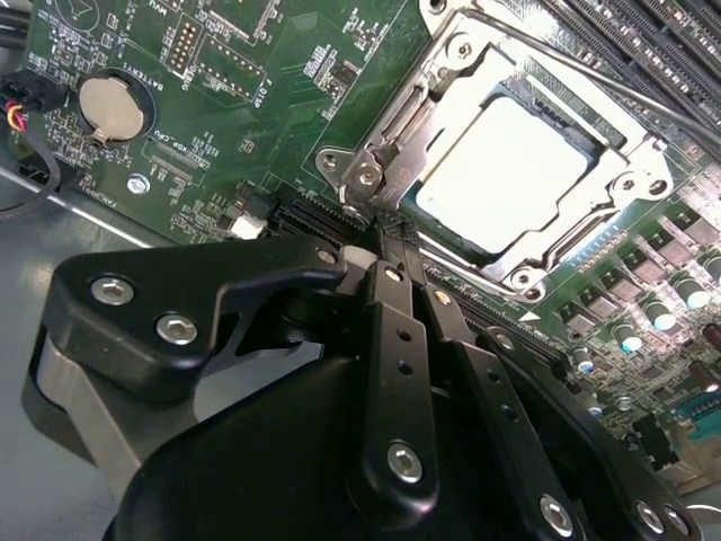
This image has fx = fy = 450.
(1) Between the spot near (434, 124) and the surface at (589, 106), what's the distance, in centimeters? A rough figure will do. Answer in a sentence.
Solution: It's about 5 cm.
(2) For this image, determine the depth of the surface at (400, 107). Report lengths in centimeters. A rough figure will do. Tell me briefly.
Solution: Maybe 13 cm.
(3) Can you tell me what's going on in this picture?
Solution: A black robotic hand with several jointed fingers is reaching over a computer motherboard, close to a metal-framed processor socket.
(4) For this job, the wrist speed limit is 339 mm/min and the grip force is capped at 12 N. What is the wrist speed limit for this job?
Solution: 339 mm/min
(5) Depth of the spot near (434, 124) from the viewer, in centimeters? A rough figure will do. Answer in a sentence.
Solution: That's 13 cm.
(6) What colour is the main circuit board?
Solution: The circuit board is green.
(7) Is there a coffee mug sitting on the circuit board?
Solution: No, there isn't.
